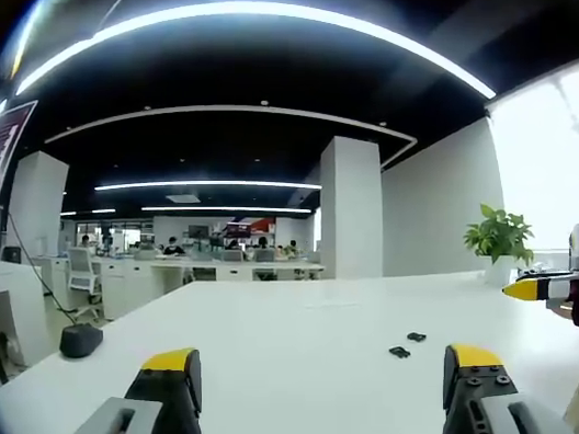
Q1. I need to know: is the surface at x=381, y=253 nearer the camera than the surface at x=214, y=175 is? Write 1 for yes and 0 for no.
A1. 1

Q2. Pick the farther one: the surface at x=456, y=138 or the surface at x=183, y=67.
A2. The surface at x=456, y=138.

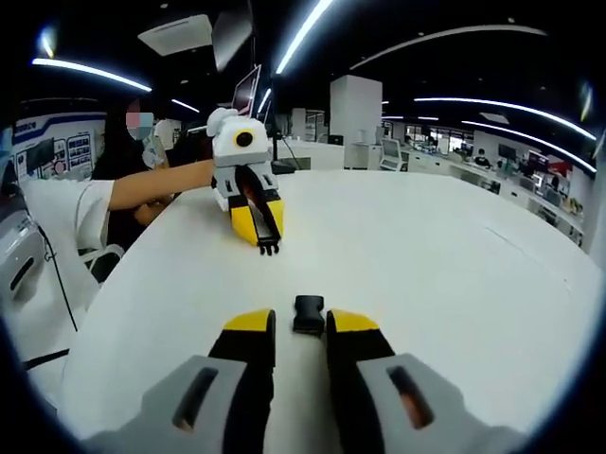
Q3. I need to know: is the surface at x=343, y=120 nearer the camera than the surface at x=415, y=188 is? Write 1 for yes and 0 for no.
A3. 0

Q4. Pick the farther one: the surface at x=196, y=240 or the surface at x=416, y=125.
A4. The surface at x=416, y=125.

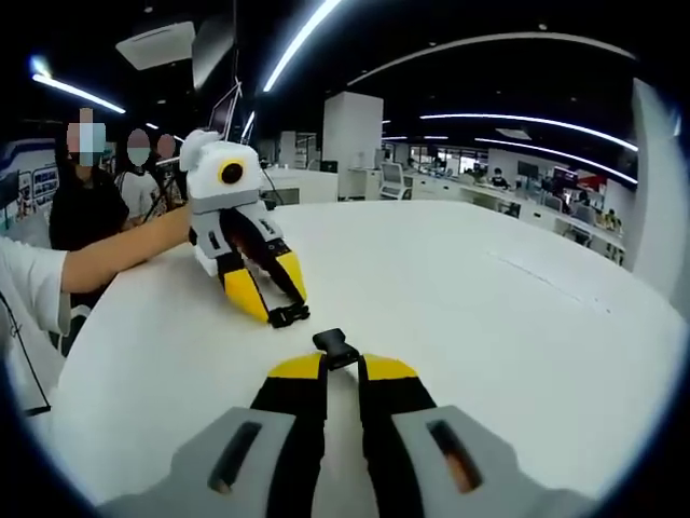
Q5. I need to know: is the surface at x=401, y=298 nearer the camera than the surface at x=512, y=343 is? Write 1 for yes and 0 for no.
A5. 0

Q6. Pick the farther one: the surface at x=303, y=178 or the surface at x=455, y=108.
A6. The surface at x=455, y=108.

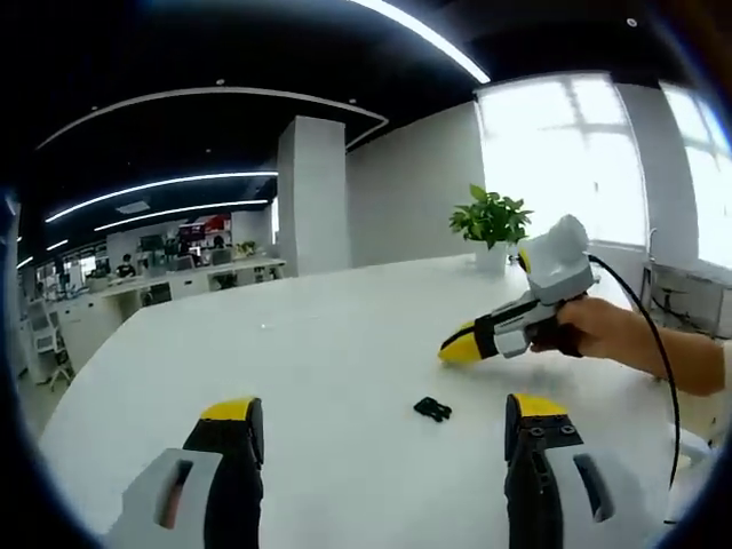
Q7. I need to know: is the surface at x=561, y=311 nearer the camera than the surface at x=381, y=382 is? Write 1 for yes and 0 for no.
A7. 1

Q8. Pick the farther one: the surface at x=253, y=157 or the surface at x=268, y=237.
A8. The surface at x=268, y=237.

